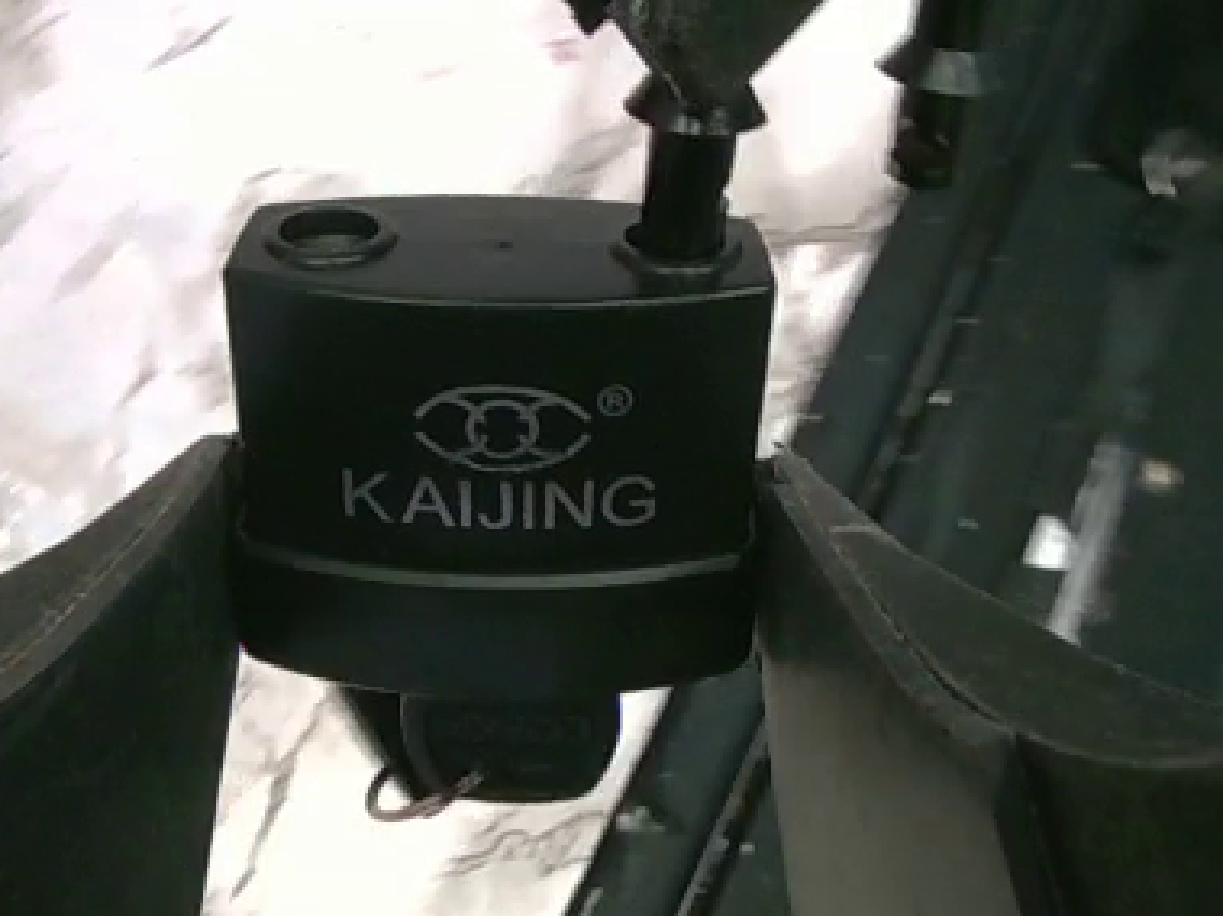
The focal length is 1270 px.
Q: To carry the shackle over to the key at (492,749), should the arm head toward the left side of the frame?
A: yes
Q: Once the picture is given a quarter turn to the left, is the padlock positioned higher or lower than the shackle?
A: lower
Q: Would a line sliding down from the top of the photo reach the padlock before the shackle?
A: no
